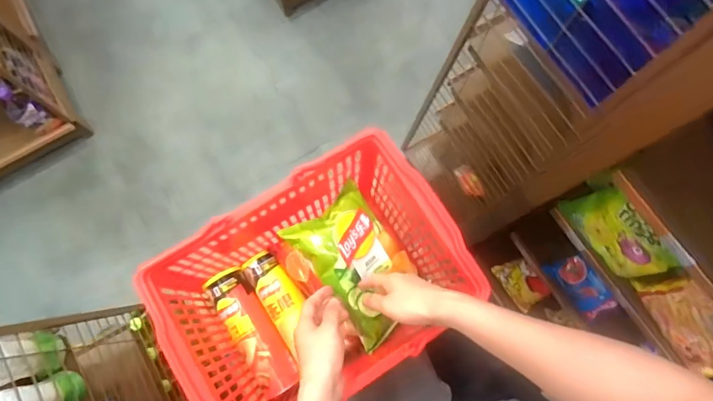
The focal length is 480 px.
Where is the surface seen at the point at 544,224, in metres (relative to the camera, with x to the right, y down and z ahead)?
(0.433, 0.055, 1.096)

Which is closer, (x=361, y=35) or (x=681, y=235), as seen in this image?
(x=681, y=235)

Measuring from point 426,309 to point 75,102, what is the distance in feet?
5.499

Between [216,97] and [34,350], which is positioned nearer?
[34,350]

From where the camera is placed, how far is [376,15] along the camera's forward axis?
1.857 metres

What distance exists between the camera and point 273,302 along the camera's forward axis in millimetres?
793

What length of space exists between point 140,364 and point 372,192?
596 mm

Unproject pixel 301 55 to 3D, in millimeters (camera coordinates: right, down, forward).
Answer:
(-186, -489, 1606)

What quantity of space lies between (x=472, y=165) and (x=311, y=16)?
1.136 metres

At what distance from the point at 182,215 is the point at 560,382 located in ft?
4.678

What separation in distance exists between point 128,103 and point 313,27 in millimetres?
737

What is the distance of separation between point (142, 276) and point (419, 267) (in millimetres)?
449

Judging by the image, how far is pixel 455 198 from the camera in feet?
4.338

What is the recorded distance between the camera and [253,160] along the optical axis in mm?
1661

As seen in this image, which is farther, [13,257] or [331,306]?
[13,257]

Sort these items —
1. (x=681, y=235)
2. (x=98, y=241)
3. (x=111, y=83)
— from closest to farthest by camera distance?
1. (x=681, y=235)
2. (x=98, y=241)
3. (x=111, y=83)

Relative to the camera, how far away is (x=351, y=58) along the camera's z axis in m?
1.745

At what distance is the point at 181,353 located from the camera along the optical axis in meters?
0.639

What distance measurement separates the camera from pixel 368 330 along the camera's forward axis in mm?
722

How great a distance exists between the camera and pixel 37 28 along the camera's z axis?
1.748 m

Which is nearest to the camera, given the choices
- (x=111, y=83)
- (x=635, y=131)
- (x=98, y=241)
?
(x=635, y=131)

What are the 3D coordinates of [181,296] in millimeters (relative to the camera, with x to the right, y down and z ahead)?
(-272, 149, 742)

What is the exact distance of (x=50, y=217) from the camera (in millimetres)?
1621
